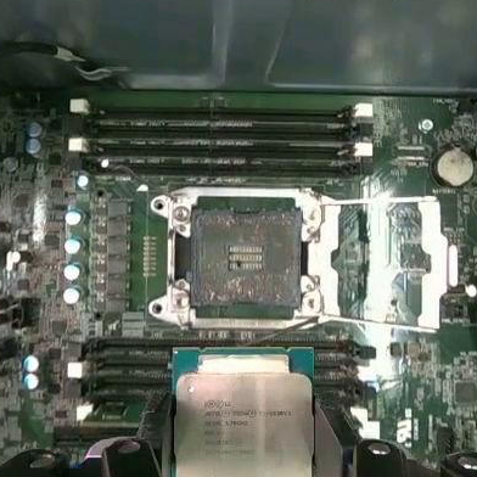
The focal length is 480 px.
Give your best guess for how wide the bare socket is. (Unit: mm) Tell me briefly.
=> About 86 millimeters across.
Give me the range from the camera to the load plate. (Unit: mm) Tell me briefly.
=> Looks like 265 millimeters.
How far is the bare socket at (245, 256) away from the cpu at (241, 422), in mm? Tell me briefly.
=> Around 118 millimeters.
